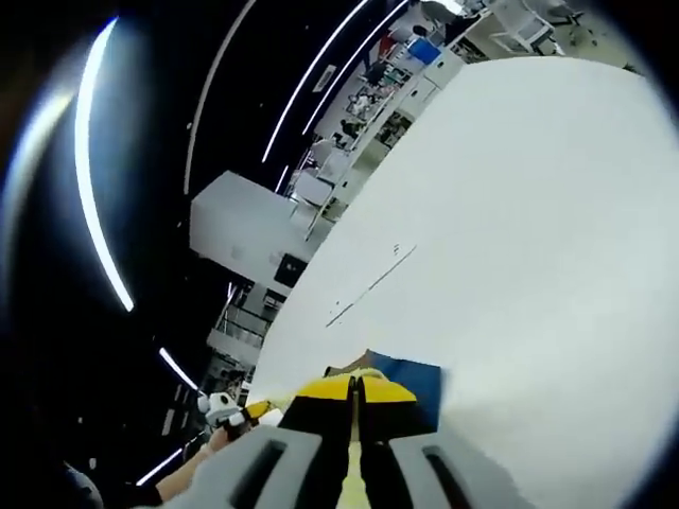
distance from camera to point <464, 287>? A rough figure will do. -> 20 cm.
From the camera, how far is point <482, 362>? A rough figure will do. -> 14 cm.
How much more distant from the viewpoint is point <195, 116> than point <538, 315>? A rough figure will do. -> 143 cm.
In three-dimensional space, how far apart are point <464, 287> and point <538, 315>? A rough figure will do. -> 9 cm.
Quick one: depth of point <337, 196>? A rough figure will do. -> 223 cm.
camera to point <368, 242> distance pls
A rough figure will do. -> 51 cm.
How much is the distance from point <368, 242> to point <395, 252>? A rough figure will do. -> 16 cm.
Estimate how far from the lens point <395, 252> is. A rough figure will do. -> 36 cm.
